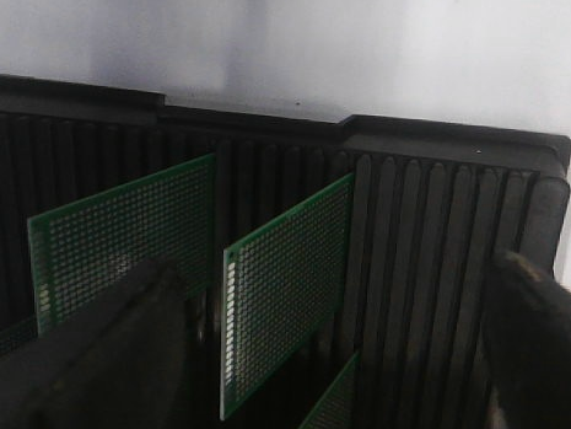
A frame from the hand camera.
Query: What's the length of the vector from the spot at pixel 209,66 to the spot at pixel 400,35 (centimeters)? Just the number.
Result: 8.5
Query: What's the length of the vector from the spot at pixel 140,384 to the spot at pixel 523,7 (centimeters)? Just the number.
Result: 20.6
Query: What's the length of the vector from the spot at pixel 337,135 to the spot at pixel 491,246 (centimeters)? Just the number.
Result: 7.4
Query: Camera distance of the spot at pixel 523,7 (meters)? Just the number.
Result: 0.229
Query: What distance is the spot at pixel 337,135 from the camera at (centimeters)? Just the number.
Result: 24.1
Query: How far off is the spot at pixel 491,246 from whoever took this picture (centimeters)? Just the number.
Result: 23.1
